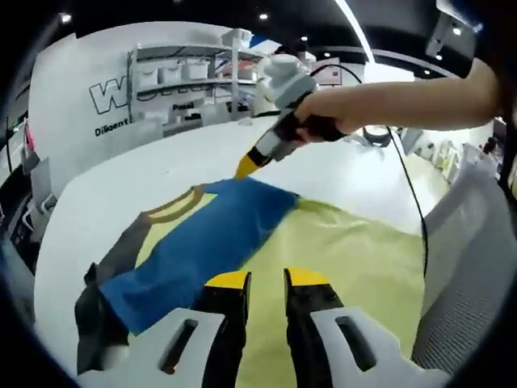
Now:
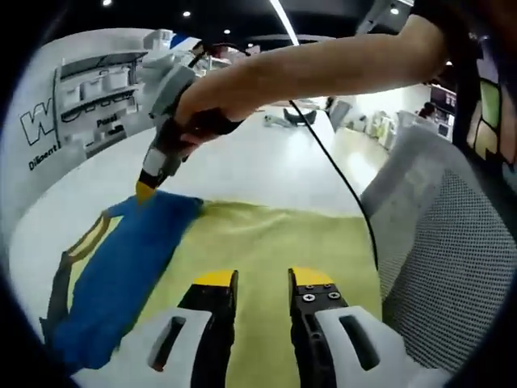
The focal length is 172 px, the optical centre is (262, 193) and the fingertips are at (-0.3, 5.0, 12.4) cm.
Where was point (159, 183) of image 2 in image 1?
[262, 165]
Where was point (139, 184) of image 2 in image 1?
[245, 160]
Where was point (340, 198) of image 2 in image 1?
[407, 217]
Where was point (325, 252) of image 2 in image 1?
[390, 259]
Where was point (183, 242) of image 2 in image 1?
[279, 228]
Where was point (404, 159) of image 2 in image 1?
[459, 196]
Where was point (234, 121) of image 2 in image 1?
[342, 132]
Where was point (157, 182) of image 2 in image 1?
[262, 163]
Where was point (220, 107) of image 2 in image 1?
[333, 117]
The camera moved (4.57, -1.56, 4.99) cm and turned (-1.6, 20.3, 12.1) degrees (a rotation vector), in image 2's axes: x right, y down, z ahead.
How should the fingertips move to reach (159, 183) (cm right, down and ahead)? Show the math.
In image 1: (262, 165)
Lens distortion: too large to triangulate
Estimated depth ~ 18.2 cm
Right of the camera ~ -12.5 cm
Down from the camera ~ -1.2 cm
From the fingertips = (right, down, depth) - fingertips = (-12.5, -1.2, 18.2) - (-0.3, 5.0, 12.4) = (-12.2, -6.2, 5.8) cm
Is that point where the fingertips would close? no
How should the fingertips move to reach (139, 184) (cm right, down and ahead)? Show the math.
In image 1: (245, 160)
Lens distortion: too large to triangulate
Estimated depth ~ 17.4 cm
Right of the camera ~ -15.4 cm
Down from the camera ~ -1.1 cm
From the fingertips = (right, down, depth) - fingertips = (-15.4, -1.1, 17.4) - (-0.3, 5.0, 12.4) = (-15.1, -6.1, 5.0) cm
Is that point where the fingertips would close? no
